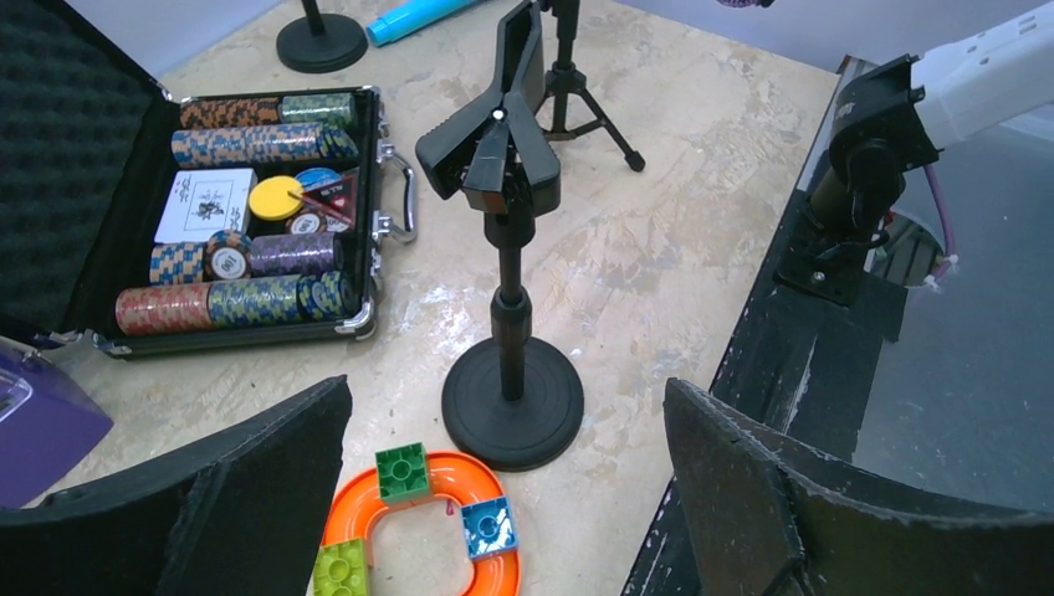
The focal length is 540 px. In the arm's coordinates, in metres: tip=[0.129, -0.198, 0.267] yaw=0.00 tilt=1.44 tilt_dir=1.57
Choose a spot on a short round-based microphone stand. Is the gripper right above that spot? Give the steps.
Short round-based microphone stand: at (510, 298)
Going straight down, the gripper lands at: (514, 542)
Offset right in the picture: about -0.003 m
Offset up in the picture: about 0.100 m
Picture right, in the arm's axes = (cos(yaw), sin(yaw)) = (cos(0.00), sin(0.00)) = (1.000, 0.000)
Picture up, in the arm's axes = (-sin(yaw), cos(yaw)) = (0.000, 1.000)
Move = offset right * picture right + offset up * picture up = -0.003 * (1.000, 0.000) + 0.100 * (0.000, 1.000) = (-0.003, 0.100) m
Goal = tip + move = (0.129, -0.198) + (-0.003, 0.100) = (0.126, -0.098) m
Length of the move = sqrt((-0.003)^2 + 0.100^2) = 0.100 m
Lined up (within 0.02 m)? 0.100 >= 0.02, so no
